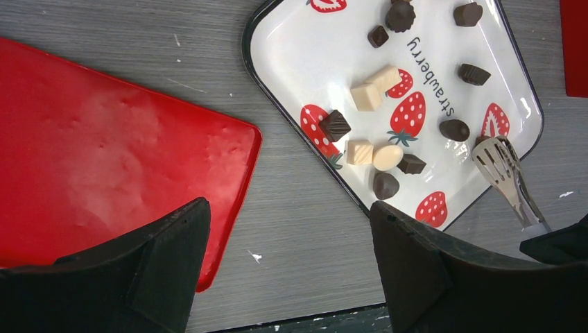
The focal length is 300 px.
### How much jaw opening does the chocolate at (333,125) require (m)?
0.026 metres

